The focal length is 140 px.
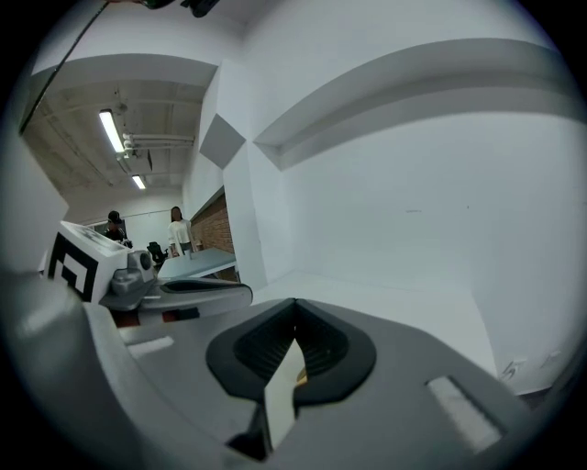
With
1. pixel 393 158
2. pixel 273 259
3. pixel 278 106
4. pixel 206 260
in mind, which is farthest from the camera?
pixel 206 260

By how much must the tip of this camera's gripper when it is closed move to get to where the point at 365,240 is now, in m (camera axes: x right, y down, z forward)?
(0.263, -0.021, 0.378)

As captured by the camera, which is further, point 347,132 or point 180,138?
point 180,138

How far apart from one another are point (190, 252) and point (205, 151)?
3.973 feet

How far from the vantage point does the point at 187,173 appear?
2.66 metres

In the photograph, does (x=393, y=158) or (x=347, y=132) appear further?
(x=347, y=132)

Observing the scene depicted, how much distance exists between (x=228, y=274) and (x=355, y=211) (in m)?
1.79

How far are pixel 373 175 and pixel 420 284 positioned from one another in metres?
0.41

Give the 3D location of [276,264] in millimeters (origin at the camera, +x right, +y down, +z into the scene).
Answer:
(-99, 162, 677)

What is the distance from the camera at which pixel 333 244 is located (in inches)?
22.88

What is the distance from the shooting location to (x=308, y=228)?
65.9 cm

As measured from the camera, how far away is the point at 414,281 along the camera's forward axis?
378mm

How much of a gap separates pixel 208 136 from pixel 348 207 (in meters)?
0.82

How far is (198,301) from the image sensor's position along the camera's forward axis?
9.1 centimetres

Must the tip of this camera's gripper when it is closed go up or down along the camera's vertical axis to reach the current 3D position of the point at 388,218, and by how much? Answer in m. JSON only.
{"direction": "up", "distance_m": 0.101}

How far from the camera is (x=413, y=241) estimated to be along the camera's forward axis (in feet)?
1.21

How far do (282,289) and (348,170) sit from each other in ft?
1.81

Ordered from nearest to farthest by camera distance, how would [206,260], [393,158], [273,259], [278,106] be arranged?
[393,158] < [278,106] < [273,259] < [206,260]

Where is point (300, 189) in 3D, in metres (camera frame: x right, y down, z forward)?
(0.019, -0.206, 0.653)

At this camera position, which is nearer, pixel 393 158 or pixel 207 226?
pixel 393 158

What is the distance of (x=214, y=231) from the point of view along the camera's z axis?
1919 mm

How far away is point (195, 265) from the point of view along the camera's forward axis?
112.8 cm

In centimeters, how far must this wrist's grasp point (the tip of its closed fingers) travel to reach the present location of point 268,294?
49.4

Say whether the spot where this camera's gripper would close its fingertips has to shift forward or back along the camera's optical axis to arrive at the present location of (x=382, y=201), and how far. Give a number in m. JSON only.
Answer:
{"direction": "forward", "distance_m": 0.312}

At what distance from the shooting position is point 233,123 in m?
0.53

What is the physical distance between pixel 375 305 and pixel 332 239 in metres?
0.30

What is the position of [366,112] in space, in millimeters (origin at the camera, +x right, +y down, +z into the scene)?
(252, -431, 376)
